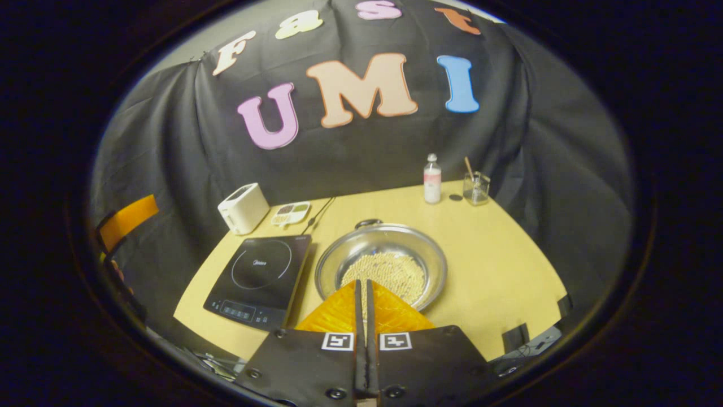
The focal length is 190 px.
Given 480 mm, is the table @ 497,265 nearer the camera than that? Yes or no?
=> Yes
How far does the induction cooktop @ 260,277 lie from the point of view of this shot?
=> 362 mm
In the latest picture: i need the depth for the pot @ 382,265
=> 381 mm
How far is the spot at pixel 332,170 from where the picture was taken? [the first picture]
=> 718 mm
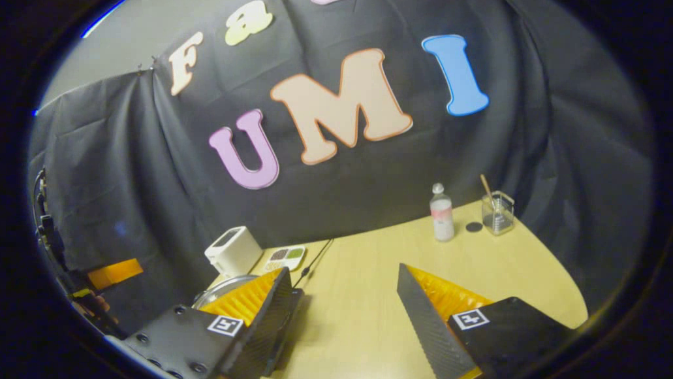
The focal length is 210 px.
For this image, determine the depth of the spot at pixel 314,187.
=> 699 mm
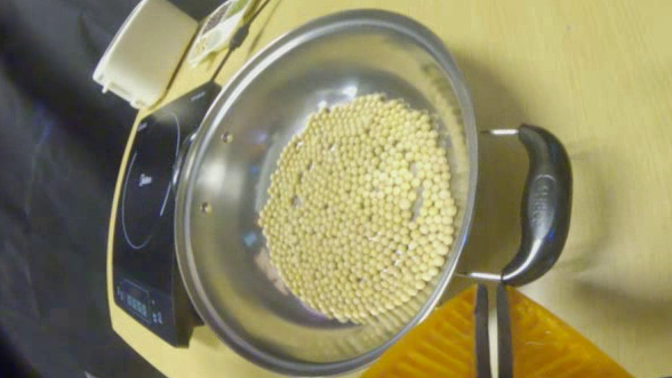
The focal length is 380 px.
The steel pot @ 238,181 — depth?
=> 341 mm
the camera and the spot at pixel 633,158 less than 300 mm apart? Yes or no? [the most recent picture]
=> Yes
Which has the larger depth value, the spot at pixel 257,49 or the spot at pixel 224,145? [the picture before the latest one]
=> The spot at pixel 224,145
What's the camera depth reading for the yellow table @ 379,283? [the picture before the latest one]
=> 488 mm
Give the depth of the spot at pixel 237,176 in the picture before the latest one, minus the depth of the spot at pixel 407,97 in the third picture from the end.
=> 202 mm
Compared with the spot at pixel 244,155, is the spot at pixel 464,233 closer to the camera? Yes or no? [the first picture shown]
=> Yes
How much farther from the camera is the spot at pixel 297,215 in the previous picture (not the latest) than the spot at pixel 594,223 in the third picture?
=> 604 mm
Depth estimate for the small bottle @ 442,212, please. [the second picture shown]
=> 496 mm
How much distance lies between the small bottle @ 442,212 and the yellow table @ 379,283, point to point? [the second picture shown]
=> 267 mm
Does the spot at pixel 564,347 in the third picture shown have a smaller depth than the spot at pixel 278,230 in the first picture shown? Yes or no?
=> Yes
